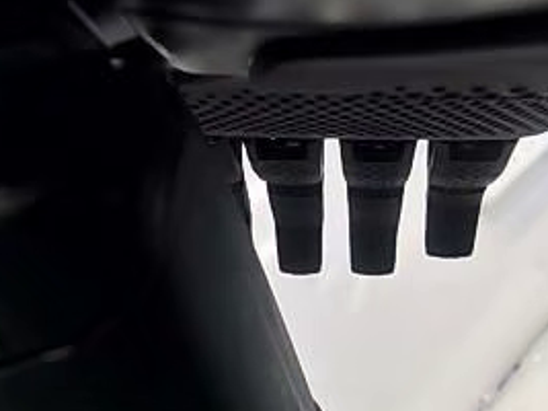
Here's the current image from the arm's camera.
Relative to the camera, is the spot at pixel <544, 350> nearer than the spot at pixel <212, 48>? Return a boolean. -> False
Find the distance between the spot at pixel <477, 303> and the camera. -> 0.668 m.
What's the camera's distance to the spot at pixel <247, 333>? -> 0.064 m.
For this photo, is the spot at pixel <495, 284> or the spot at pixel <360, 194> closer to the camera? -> The spot at pixel <360, 194>.
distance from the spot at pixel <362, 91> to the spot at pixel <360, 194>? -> 0.098 m.
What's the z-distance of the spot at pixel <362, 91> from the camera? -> 0.065 m.
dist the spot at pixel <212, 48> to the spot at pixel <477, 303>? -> 0.665 m.
